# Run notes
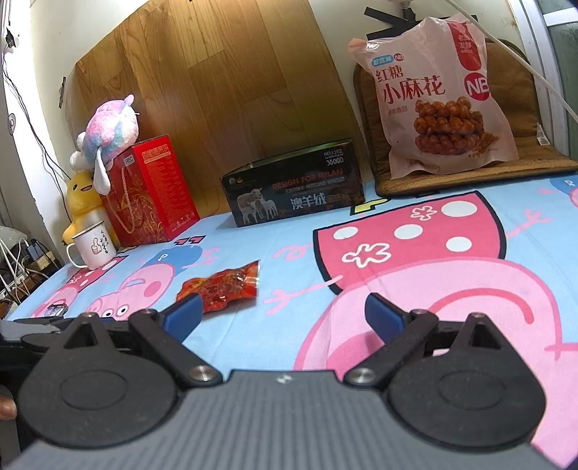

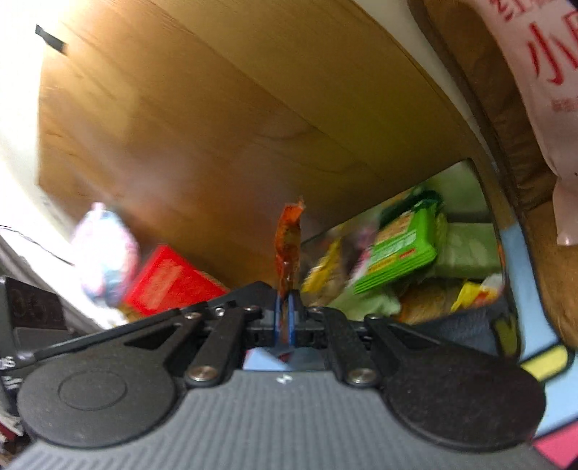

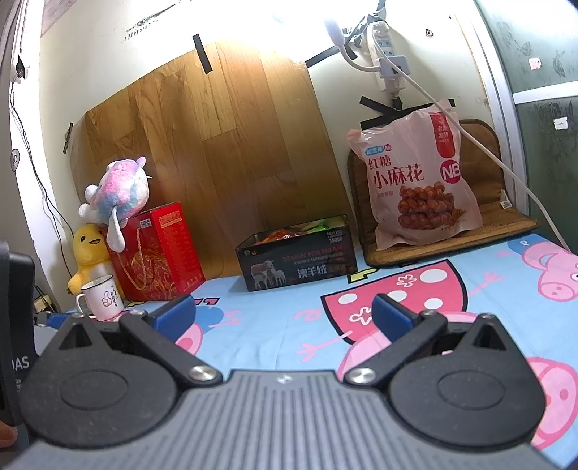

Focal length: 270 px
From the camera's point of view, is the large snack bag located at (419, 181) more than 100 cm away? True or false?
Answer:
False
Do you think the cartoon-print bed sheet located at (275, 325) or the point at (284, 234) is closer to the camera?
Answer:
Of the two, the cartoon-print bed sheet located at (275, 325) and the point at (284, 234), the one nearest the camera is the cartoon-print bed sheet located at (275, 325).
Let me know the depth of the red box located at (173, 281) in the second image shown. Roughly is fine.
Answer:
The red box located at (173, 281) in the second image shown lies at roughly 34 cm from the camera.
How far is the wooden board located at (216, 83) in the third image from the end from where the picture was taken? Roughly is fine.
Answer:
Relative to the camera, the wooden board located at (216, 83) in the third image from the end sits at a depth of 44 cm.
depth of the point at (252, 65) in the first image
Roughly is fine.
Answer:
Looking through the camera, the point at (252, 65) in the first image is about 41 cm away.
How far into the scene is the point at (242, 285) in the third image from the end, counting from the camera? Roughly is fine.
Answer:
The depth at the point at (242, 285) in the third image from the end is 23 cm.
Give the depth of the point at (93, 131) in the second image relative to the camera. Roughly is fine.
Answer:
The range from the camera to the point at (93, 131) in the second image is 30 cm.
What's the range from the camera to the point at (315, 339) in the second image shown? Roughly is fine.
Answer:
Measured from the camera, the point at (315, 339) in the second image shown is 9 cm away.
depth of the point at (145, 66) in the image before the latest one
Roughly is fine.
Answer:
Looking through the camera, the point at (145, 66) in the image before the latest one is about 20 cm away.
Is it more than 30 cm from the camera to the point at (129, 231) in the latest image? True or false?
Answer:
True
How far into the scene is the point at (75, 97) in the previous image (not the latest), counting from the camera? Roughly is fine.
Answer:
The point at (75, 97) in the previous image (not the latest) appears at a camera distance of 26 cm.
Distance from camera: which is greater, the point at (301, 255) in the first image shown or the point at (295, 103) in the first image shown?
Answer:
Measured from the camera, the farther of the point at (301, 255) in the first image shown and the point at (295, 103) in the first image shown is the point at (295, 103) in the first image shown.
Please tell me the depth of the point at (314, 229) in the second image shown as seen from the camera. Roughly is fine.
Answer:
The point at (314, 229) in the second image shown has a depth from the camera of 30 cm.
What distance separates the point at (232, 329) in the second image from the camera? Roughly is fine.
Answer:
In camera coordinates, the point at (232, 329) in the second image has a depth of 8 cm.
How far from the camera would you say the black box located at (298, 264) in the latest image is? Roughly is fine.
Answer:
The black box located at (298, 264) in the latest image sits 45 cm from the camera.
